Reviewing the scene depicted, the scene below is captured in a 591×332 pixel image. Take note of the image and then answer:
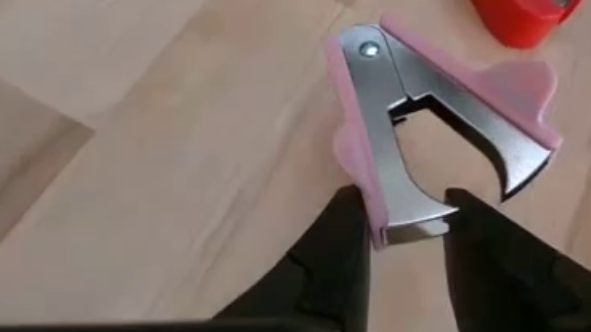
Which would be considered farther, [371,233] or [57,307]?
[57,307]

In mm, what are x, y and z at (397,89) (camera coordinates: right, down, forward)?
(22, -16, 108)

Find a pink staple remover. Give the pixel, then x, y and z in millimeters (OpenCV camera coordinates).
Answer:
(376, 116), at (17, -10, 106)

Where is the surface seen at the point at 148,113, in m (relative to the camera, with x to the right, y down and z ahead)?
(-0.037, -0.014, 0.139)

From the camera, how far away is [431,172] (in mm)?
137

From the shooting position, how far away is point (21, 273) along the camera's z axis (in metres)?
0.124

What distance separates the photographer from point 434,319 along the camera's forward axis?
0.123 meters

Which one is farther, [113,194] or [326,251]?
[113,194]

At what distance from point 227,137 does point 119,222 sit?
0.032 m

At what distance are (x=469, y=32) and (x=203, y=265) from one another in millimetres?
102

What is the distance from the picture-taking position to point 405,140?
0.459 ft

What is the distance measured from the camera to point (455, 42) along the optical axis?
15.3 centimetres

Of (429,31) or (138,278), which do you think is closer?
(138,278)

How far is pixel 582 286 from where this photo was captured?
2.46 inches

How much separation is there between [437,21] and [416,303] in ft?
0.279

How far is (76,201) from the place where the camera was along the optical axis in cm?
13.0

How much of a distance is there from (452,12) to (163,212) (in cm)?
10.4

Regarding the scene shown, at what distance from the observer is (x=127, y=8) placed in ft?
0.496
